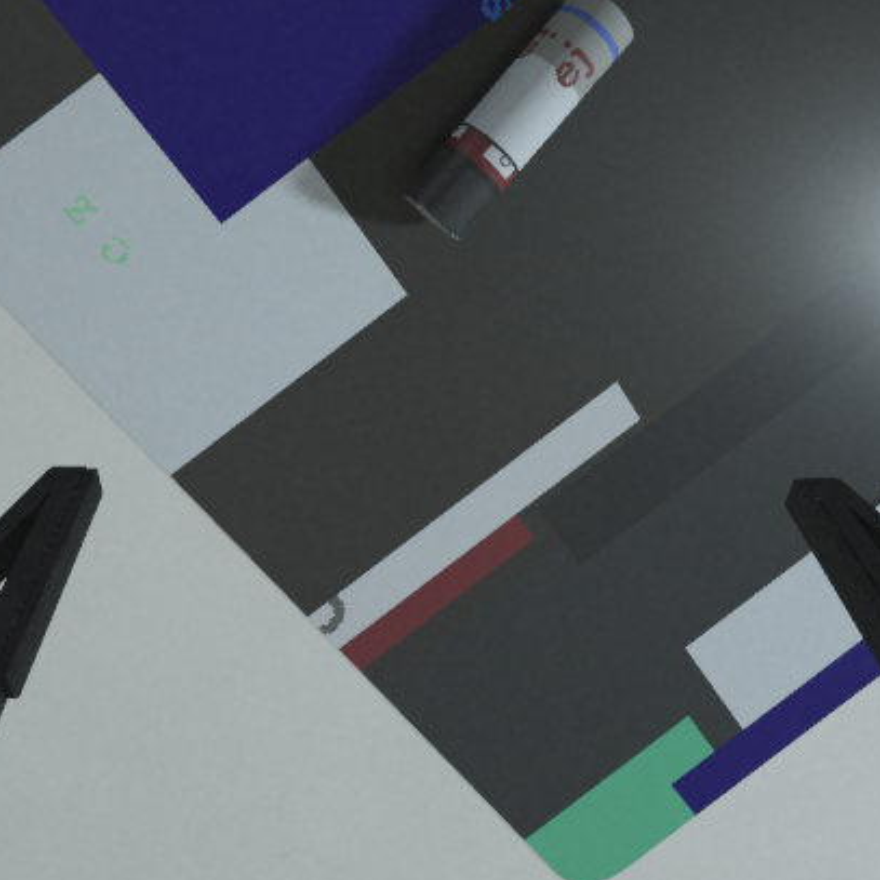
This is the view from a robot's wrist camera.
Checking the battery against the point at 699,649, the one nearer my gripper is the battery.
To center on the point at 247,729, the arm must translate left.
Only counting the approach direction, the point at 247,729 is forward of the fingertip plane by 0.031 m.
